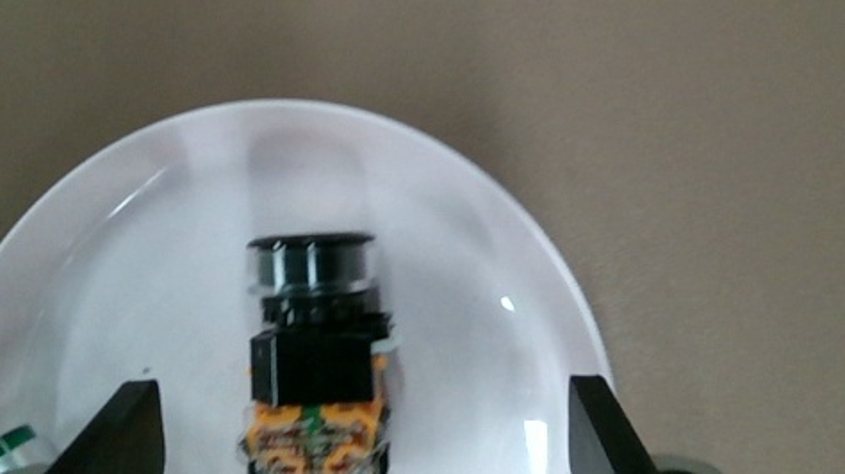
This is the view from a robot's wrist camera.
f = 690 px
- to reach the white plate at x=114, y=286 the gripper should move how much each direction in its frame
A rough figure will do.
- Left: 8 cm, up: 1 cm and forward: 4 cm
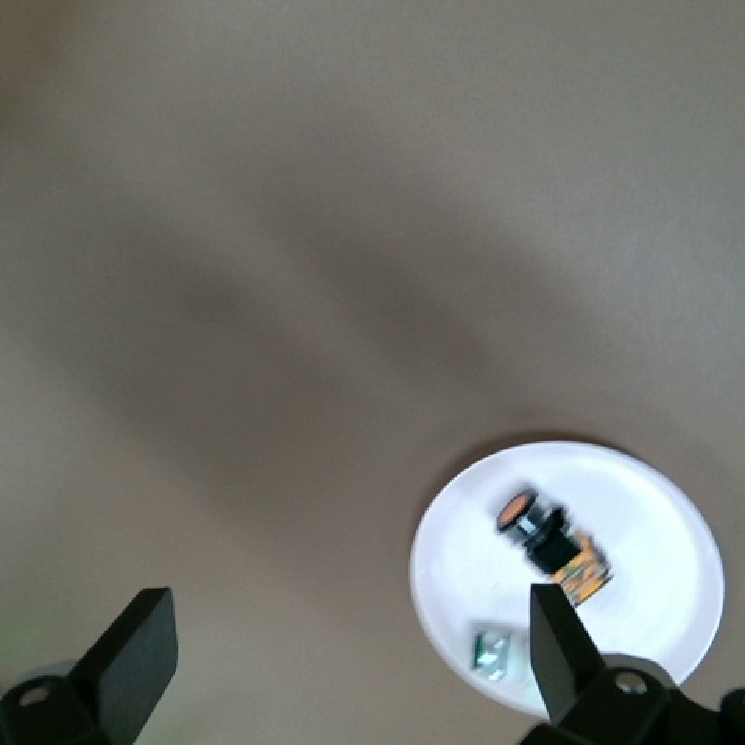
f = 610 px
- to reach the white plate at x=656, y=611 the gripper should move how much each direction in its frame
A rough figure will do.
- Right: 18 cm, down: 11 cm and forward: 19 cm
